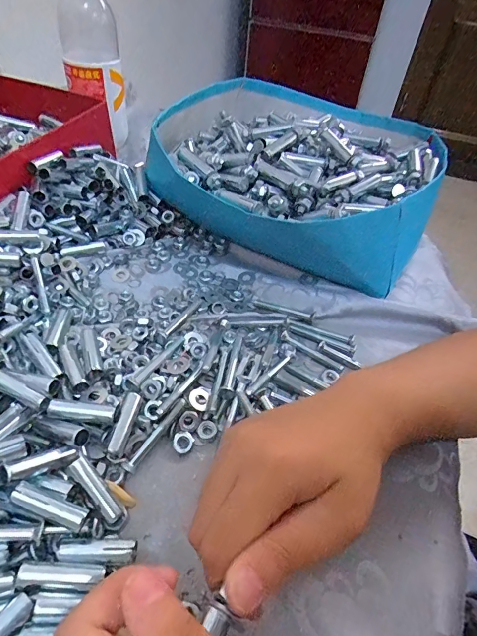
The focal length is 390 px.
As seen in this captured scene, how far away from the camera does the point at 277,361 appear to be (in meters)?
0.31

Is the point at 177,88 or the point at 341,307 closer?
the point at 341,307

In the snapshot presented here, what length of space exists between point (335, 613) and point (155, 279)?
27.9 centimetres

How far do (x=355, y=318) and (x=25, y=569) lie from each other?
0.28m

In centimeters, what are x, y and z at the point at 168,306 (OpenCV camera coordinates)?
(-6.0, -1.0, 33.4)

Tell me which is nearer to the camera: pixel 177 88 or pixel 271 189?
pixel 271 189

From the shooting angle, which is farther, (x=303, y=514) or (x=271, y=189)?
(x=271, y=189)

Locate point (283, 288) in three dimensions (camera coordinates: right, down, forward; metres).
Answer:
(0.041, -0.027, 0.358)

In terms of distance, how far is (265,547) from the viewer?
152mm

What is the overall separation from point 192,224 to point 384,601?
1.125 ft

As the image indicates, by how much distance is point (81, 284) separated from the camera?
339 mm

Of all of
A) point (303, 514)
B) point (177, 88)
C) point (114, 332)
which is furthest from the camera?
point (177, 88)

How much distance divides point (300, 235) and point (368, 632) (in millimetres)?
271

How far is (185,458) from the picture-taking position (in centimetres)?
25.0

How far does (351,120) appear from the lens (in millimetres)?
498

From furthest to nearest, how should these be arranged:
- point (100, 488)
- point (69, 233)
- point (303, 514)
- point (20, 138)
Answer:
point (20, 138) > point (69, 233) > point (100, 488) > point (303, 514)

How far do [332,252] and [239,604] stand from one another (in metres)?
0.27

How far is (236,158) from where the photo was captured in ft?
1.16

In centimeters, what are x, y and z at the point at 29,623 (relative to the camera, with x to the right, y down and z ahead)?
(-9.4, 13.7, 17.5)

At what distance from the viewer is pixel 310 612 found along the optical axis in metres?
0.20

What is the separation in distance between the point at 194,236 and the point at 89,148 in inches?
5.58

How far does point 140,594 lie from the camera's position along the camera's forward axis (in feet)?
0.44

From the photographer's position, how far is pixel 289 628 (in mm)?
196
